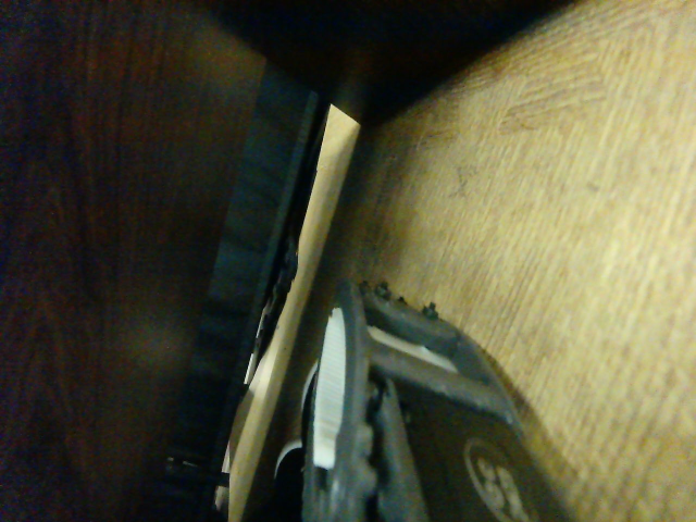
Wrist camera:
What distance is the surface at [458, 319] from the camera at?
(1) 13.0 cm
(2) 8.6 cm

2

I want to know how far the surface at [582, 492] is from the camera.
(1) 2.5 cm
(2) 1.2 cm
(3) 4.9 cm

3

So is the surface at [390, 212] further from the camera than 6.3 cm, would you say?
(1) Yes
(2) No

1

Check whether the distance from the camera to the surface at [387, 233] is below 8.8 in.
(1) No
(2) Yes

2

